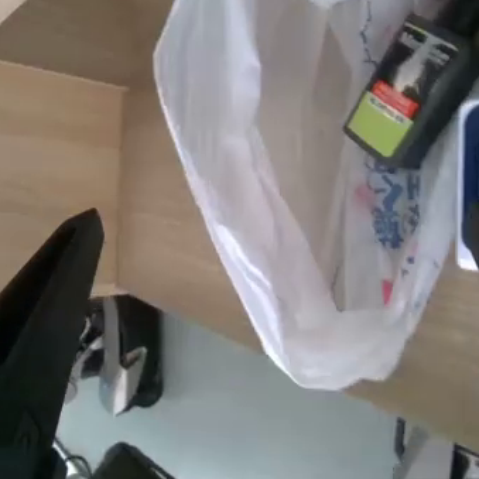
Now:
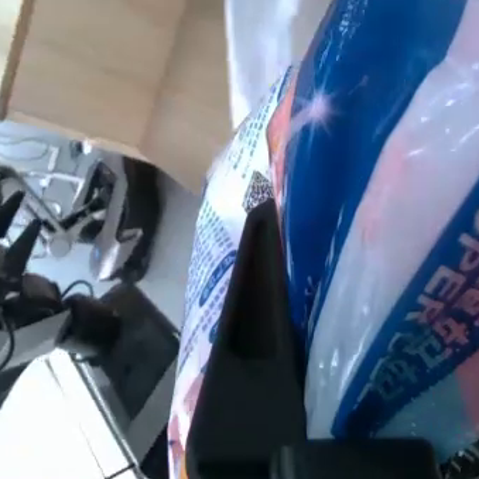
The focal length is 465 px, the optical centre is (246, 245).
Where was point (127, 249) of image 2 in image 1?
[136, 373]
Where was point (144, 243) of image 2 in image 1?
[152, 359]
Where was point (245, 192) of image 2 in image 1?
out of view
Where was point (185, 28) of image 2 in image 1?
[130, 142]
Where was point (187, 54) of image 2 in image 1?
[138, 169]
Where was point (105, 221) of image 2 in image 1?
[104, 349]
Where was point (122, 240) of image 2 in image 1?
[127, 365]
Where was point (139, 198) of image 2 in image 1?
[133, 317]
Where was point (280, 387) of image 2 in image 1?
moved
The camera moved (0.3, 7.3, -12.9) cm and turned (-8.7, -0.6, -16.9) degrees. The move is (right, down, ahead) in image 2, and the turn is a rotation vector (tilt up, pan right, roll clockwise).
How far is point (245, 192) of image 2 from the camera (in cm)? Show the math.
In image 1: out of view, so can't triangulate
Estimated depth ≈ 12.6 cm
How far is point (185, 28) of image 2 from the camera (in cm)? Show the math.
In image 1: (130, 142)
Lens distortion: small
Corrected for the turn = (130, 142) rotated by (8.7, 0.6, 16.9) degrees = (177, 35)
Shift in x = 177 - 185 = -8 px, too small to triangulate
Estimated depth ≈ 82.1 cm
